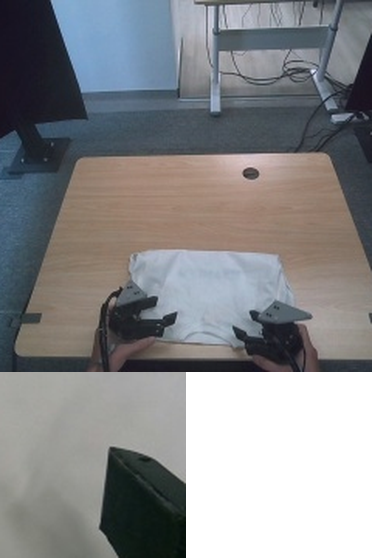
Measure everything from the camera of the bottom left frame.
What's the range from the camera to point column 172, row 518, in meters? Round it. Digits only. 0.08
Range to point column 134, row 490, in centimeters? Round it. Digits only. 9
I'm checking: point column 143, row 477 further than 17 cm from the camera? No.
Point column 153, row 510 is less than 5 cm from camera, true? No.
